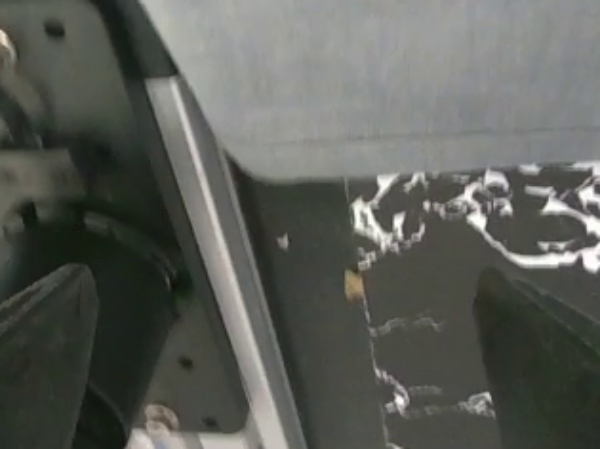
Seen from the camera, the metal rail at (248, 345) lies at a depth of 11 inches.
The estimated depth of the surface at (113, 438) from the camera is 9 inches.
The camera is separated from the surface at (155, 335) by 9 inches.
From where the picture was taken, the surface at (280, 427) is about 13 inches away.
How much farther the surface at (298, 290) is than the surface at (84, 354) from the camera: 5 inches.
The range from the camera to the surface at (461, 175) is 9 inches.
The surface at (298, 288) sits 11 inches from the camera.
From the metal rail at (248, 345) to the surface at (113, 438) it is 3 inches.
